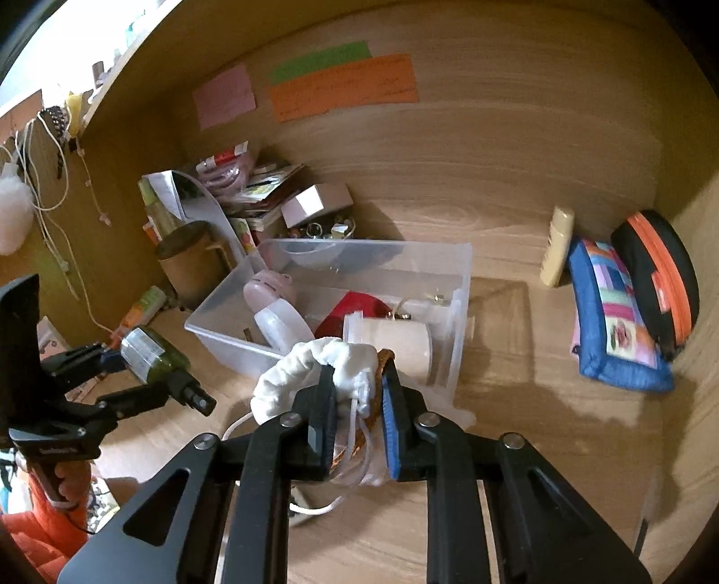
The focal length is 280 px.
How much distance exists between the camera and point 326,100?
0.965 ft

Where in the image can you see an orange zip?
(675, 288)

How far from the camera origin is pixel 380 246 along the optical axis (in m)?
0.290

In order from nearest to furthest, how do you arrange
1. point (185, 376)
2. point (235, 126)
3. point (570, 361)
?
1. point (185, 376)
2. point (570, 361)
3. point (235, 126)

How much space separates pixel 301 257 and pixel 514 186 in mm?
284

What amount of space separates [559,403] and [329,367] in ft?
0.710

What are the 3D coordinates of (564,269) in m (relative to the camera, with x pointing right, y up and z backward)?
(0.289, 0.041, -0.305)

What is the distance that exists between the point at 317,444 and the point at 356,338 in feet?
0.429

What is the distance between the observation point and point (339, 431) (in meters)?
0.098

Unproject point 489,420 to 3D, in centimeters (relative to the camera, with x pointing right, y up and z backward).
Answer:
(11.1, -10.1, -19.7)

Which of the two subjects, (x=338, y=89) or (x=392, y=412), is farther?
(x=338, y=89)

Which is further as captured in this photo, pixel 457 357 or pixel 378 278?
pixel 378 278

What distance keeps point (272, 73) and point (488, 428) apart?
1.604 feet

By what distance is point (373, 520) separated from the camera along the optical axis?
0.155m

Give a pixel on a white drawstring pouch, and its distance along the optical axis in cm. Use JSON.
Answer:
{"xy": [310, 368], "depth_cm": 12.2}

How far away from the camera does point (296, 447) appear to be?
0.232 feet

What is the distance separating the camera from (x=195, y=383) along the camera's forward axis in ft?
0.506

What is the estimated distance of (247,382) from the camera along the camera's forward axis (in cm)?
27.4

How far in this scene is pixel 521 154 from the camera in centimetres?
24.5
